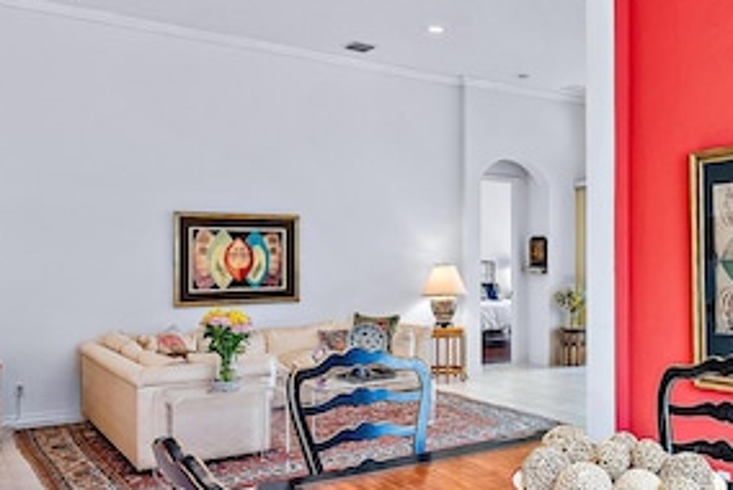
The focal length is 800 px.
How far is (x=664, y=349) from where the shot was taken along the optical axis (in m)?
3.48

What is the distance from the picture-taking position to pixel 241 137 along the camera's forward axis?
7937mm

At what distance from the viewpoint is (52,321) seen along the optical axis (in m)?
7.26

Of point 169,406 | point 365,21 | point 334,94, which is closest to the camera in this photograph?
point 169,406

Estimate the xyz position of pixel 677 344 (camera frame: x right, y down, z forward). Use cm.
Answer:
(141, 45, 341)

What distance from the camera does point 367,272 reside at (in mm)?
8522

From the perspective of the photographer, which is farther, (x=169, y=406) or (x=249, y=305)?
(x=249, y=305)

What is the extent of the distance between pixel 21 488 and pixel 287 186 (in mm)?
3793

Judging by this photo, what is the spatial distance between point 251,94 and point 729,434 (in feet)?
19.3

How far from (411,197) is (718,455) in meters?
6.80

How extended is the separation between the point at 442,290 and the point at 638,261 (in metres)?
4.80

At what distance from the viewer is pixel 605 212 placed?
3703 mm

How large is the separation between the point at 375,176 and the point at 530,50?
2.12 metres

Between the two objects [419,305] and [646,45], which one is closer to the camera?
[646,45]

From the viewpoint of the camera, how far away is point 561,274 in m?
9.75

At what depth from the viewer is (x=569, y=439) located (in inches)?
66.5

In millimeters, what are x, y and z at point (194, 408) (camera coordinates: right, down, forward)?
(-1024, 1033, 5329)

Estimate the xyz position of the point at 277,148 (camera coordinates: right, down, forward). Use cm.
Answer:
(-79, -93, 808)

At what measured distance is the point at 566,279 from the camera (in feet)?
32.1

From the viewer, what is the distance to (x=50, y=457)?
232 inches

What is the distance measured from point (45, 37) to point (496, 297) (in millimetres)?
7580

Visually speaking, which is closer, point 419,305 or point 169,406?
point 169,406

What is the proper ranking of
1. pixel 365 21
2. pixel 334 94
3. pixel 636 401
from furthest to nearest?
pixel 334 94 > pixel 365 21 > pixel 636 401
